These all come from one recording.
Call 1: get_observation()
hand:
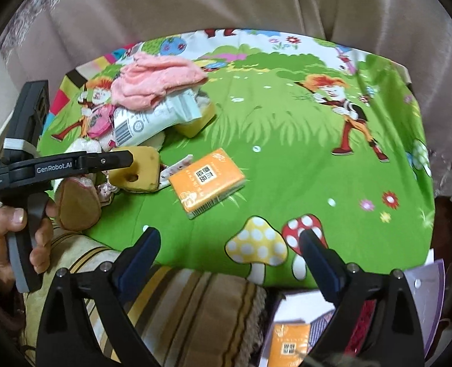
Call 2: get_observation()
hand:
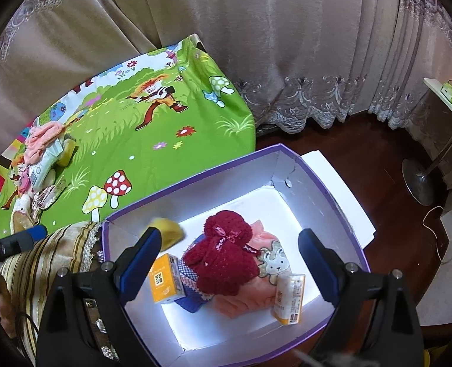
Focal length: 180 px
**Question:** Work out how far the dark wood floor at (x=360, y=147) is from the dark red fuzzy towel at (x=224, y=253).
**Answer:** 1255 mm

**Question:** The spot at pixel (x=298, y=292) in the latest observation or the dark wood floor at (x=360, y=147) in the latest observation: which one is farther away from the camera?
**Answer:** the dark wood floor at (x=360, y=147) in the latest observation

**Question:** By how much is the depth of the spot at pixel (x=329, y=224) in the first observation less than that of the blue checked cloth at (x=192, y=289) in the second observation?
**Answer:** 66 mm

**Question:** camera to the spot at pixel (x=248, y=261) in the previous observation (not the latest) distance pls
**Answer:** 174 mm

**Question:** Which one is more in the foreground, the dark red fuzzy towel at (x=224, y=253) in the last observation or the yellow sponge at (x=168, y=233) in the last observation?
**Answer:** the dark red fuzzy towel

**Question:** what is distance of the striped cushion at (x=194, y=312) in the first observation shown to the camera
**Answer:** 116 mm

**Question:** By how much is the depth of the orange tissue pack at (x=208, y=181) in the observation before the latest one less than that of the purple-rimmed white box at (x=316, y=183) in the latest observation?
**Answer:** 36 mm

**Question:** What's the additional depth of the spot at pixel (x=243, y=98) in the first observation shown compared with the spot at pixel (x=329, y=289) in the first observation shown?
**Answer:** 239 mm

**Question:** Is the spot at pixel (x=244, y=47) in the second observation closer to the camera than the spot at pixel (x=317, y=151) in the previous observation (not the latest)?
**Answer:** no

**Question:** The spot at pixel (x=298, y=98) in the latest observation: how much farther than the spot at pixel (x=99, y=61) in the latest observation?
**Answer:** 315 mm

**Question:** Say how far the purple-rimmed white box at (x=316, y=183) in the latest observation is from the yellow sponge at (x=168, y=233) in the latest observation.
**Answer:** 232 mm

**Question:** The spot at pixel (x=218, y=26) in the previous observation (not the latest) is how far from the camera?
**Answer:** 415 mm

